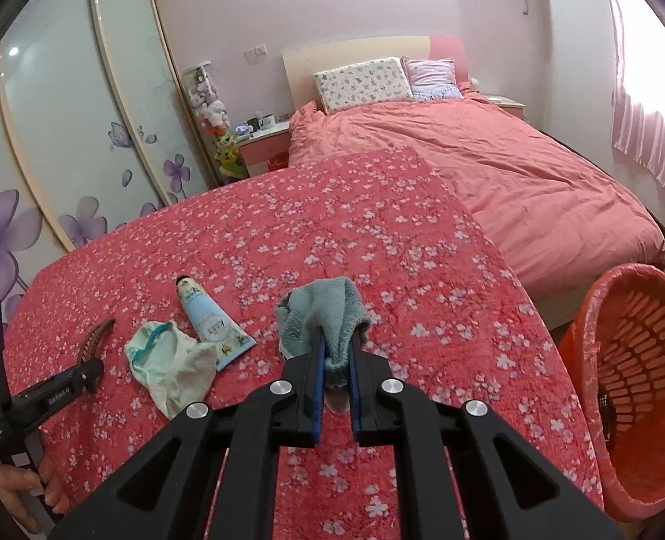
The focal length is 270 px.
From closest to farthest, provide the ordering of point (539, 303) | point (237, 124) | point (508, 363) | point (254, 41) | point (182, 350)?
point (508, 363), point (182, 350), point (539, 303), point (254, 41), point (237, 124)

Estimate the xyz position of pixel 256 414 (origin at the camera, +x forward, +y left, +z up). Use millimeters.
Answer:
(67, 21, -40)

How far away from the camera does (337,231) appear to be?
0.268 m

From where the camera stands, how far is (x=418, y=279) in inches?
8.06

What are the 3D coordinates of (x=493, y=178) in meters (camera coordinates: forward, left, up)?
(0.742, -0.524, 0.300)

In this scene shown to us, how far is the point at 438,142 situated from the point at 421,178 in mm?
893

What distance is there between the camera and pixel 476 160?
84.9cm

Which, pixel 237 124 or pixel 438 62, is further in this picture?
pixel 237 124

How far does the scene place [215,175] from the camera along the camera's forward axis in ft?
6.948

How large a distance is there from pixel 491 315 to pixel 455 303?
0.029 metres

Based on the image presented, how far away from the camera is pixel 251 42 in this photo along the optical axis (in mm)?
1427

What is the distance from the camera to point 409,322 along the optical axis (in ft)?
0.591

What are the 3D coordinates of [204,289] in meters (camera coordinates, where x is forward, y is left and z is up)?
(0.248, 0.126, -0.019)

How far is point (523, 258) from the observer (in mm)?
487

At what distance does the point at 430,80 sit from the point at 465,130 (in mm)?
830

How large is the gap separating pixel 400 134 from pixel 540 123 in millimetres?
2192

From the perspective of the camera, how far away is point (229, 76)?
1583 mm

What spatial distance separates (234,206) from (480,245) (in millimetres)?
316

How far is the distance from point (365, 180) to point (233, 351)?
258 millimetres

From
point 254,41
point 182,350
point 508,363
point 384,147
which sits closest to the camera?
point 508,363

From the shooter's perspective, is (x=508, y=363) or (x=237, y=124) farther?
(x=237, y=124)

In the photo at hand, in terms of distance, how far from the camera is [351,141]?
1146 millimetres

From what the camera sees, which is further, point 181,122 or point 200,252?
point 181,122
